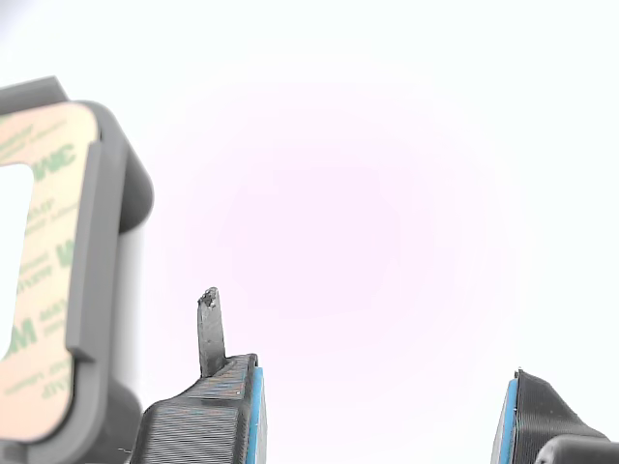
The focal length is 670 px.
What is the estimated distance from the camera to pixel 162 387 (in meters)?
0.300

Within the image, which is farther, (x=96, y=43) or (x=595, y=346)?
(x=96, y=43)

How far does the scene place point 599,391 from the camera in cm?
27.5

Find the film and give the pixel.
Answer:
[48,241]

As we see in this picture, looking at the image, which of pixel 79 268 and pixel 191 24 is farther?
pixel 191 24

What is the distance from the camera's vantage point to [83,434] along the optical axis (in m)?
0.233

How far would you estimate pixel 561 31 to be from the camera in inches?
14.13

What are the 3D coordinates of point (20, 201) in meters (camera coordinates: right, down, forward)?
(-0.136, -0.021, 0.274)

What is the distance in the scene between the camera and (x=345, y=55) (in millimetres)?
362

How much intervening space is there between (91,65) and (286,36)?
124 millimetres

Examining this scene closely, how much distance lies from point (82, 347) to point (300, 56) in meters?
0.209

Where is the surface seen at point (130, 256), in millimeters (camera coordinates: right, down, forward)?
(-96, 5, 327)

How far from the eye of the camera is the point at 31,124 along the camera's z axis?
292 mm

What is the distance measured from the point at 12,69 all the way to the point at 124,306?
20.1 cm

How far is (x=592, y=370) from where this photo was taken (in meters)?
0.280

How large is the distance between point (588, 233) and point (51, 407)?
10.15 inches

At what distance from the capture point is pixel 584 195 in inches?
12.38
